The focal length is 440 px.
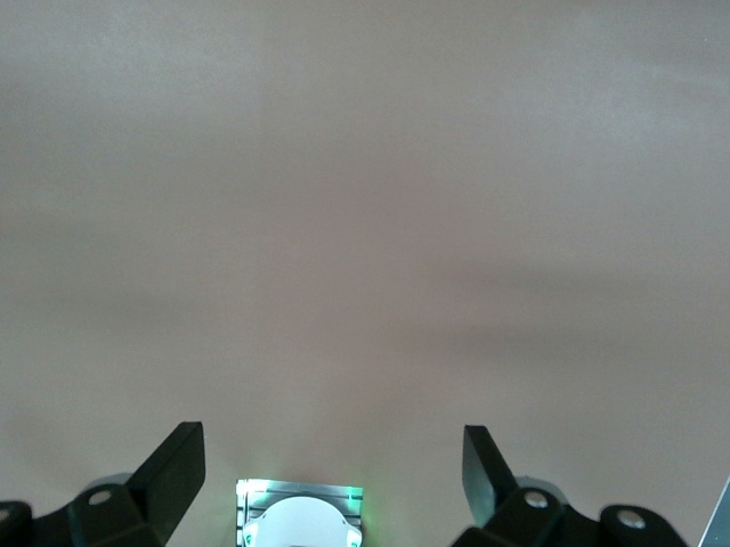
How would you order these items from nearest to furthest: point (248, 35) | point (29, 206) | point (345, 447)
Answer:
point (248, 35)
point (29, 206)
point (345, 447)

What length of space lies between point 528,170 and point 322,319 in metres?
0.33

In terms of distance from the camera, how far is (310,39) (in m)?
0.50

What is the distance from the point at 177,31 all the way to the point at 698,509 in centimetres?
101.7

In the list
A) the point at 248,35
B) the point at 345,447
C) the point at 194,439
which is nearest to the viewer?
the point at 194,439

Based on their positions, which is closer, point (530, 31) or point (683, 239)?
point (530, 31)

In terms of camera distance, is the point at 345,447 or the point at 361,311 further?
the point at 345,447

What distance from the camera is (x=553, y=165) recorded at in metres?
0.55

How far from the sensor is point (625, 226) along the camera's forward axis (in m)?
0.57

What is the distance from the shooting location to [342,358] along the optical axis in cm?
61.6

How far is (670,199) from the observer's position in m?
0.56

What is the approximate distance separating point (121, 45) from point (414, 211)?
0.39m

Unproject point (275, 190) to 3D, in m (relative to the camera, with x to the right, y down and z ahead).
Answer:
(-0.115, -0.105, 0.549)

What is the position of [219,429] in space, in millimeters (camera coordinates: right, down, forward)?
(-217, 225, 643)

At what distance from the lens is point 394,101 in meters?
0.52

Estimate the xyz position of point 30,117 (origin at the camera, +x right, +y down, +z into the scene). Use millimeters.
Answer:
(-399, -186, 517)

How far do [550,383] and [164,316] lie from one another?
1.799 feet

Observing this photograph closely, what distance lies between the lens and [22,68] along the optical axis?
0.50 m

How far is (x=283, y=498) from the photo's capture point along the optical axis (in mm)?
680

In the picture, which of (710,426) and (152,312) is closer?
(152,312)

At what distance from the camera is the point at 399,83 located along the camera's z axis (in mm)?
518

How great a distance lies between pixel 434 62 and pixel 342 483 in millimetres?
604

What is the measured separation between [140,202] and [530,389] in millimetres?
586
